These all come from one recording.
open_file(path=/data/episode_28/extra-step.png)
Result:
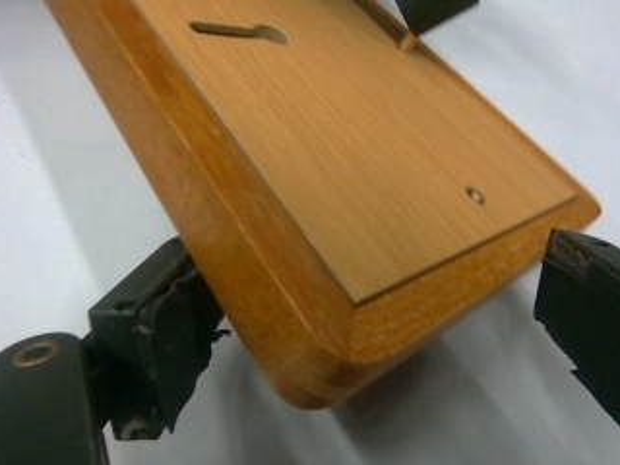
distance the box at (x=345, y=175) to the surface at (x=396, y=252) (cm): 2
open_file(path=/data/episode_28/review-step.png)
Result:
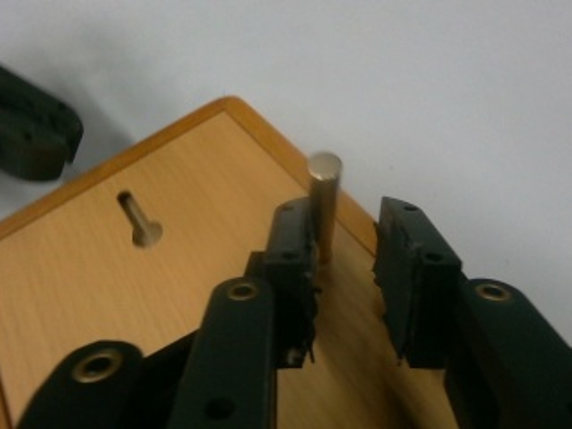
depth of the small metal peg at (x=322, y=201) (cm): 8
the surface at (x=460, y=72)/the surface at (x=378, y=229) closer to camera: surface at (x=378, y=229)
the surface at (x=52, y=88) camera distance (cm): 22
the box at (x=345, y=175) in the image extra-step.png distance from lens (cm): 8
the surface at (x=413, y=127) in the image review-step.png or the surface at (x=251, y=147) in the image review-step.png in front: surface at (x=251, y=147) in the image review-step.png
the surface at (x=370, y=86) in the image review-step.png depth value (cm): 19
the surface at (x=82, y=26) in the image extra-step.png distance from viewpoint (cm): 9
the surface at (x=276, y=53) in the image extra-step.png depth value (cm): 10
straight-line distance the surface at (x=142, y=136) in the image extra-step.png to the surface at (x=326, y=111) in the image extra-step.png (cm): 4
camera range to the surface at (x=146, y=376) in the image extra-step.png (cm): 6
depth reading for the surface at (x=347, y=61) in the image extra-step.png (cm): 11
